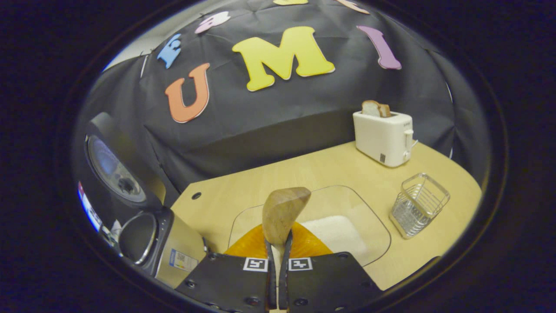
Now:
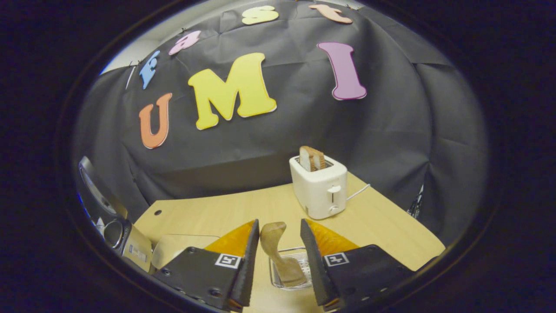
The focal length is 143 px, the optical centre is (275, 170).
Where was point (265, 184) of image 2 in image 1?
[325, 145]
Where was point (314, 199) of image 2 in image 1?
[394, 142]
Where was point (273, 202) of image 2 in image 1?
[342, 159]
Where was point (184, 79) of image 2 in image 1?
[226, 48]
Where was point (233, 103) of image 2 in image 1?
[291, 64]
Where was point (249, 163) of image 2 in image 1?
[311, 122]
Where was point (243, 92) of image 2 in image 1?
[300, 56]
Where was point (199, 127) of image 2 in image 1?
[250, 88]
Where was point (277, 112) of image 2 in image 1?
[335, 73]
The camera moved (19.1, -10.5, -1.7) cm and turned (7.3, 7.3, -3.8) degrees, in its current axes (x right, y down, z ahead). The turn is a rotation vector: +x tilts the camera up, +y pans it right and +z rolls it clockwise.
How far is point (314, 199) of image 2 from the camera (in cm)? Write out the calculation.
In image 1: (394, 142)
Lens distortion: too large to triangulate
Depth by eye: about 36.2 cm
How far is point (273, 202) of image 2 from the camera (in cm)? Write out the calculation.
In image 1: (342, 159)
Lens distortion: too large to triangulate
Depth by eye: about 52.4 cm
